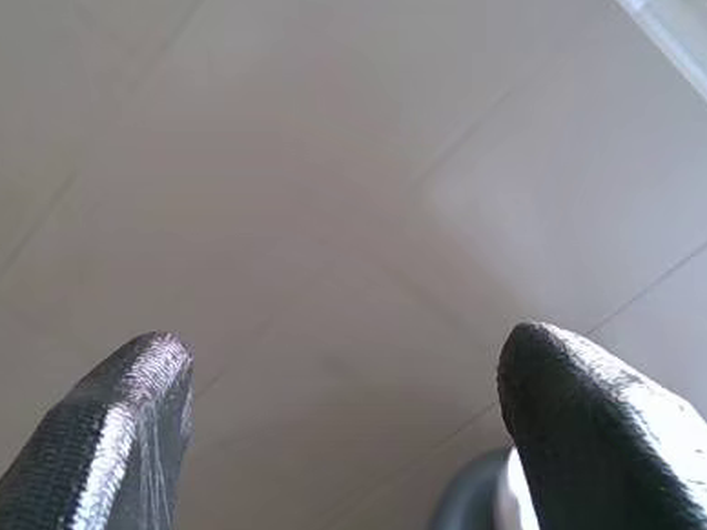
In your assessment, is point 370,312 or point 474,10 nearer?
point 474,10

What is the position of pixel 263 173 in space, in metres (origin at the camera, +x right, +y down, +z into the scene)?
(-0.066, -0.066, 0.536)

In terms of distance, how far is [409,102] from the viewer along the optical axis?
1.679 ft

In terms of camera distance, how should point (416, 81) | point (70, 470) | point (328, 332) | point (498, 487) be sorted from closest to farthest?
1. point (70, 470)
2. point (498, 487)
3. point (416, 81)
4. point (328, 332)

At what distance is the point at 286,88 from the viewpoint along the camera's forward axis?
1.658 feet

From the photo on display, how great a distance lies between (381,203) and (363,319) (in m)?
0.101

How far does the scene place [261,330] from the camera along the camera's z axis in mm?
600

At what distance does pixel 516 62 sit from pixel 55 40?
30.7 cm

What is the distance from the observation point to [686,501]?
0.064 metres

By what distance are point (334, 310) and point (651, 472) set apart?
525 mm

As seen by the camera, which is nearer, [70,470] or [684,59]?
[70,470]

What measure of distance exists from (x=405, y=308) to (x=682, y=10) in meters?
0.294

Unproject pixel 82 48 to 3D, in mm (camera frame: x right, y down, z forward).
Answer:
(-183, -147, 491)

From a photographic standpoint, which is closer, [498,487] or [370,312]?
[498,487]

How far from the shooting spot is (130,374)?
0.262ft

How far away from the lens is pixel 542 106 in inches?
20.30

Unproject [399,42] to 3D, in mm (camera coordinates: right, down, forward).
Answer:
(30, -144, 493)

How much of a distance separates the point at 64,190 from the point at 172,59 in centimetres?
13.3

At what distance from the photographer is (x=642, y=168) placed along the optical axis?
21.23 inches

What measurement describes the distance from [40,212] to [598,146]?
16.13 inches

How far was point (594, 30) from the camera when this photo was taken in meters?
0.494

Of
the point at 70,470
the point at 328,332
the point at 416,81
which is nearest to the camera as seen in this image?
the point at 70,470

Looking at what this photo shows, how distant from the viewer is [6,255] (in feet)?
1.862
